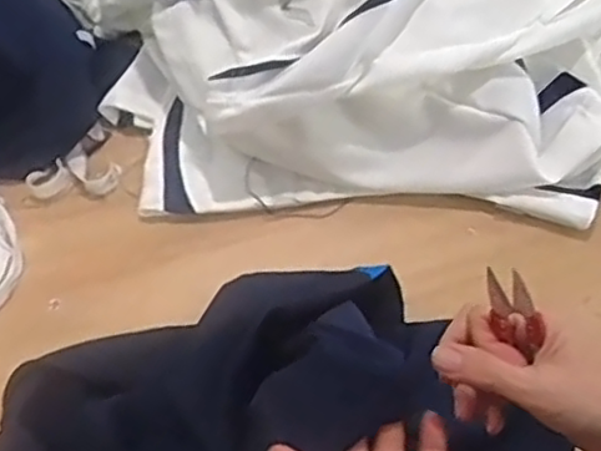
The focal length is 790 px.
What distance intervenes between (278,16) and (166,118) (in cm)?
15.6

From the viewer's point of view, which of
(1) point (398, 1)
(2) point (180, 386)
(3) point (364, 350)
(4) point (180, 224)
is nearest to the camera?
(3) point (364, 350)

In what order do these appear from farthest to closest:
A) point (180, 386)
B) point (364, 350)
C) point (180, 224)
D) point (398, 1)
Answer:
point (180, 224)
point (398, 1)
point (180, 386)
point (364, 350)

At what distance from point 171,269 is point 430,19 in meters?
0.297

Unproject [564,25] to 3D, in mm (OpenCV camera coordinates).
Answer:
(224, -170, 661)

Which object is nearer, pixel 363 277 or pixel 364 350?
pixel 364 350

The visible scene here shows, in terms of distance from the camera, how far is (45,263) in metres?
0.671

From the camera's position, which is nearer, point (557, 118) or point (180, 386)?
point (180, 386)

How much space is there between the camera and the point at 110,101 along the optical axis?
0.736 metres

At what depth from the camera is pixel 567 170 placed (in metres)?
0.677

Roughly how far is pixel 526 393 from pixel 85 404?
0.313 metres

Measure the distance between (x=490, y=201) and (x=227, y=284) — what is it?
0.775 ft

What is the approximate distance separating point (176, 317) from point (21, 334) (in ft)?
0.406

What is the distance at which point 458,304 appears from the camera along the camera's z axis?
2.107ft

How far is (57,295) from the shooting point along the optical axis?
0.657 meters

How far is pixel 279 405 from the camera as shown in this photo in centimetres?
44.6

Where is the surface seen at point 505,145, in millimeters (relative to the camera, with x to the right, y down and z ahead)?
(175, -69, 666)

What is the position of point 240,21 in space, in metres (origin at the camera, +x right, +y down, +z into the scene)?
(-0.049, -0.167, 0.643)

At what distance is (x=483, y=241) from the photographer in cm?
66.7

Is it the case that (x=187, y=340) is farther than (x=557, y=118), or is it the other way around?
(x=557, y=118)

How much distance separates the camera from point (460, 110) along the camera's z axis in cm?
66.1

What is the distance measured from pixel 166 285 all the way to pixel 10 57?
232 mm

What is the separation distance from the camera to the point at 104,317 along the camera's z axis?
64.8 centimetres
